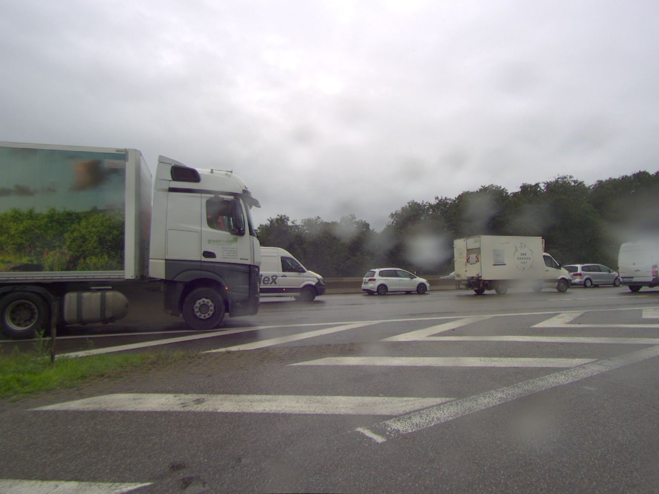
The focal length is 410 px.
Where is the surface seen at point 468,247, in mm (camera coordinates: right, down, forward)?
(7632, 15, 22781)

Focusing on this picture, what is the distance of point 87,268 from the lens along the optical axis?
8.53 m

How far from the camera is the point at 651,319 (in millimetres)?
9861

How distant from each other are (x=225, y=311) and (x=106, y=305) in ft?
8.38

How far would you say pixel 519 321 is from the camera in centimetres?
958

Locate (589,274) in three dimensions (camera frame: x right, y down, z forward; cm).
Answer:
(1906, 197, 3090)

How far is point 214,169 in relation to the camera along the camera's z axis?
969cm

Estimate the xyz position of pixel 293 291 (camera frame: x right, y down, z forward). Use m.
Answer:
(-1.72, 2.02, 19.23)

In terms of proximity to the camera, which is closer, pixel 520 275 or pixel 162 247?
pixel 162 247

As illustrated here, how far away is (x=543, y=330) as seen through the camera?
820 cm

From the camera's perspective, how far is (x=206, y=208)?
371 inches

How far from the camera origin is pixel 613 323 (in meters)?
9.09

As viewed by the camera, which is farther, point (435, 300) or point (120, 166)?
point (435, 300)

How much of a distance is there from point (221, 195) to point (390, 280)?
1684cm

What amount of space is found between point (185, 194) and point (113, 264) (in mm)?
2161

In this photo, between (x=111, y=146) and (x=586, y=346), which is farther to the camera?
(x=111, y=146)

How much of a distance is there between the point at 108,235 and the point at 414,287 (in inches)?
777

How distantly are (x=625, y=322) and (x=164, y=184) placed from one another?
10.8m

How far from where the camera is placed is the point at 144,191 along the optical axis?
29.4 ft

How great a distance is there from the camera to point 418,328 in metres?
8.50

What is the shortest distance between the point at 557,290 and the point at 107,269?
23723 mm

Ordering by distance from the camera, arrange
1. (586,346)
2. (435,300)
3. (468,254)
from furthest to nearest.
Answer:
(468,254) > (435,300) > (586,346)

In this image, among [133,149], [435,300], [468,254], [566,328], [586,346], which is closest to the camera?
[586,346]
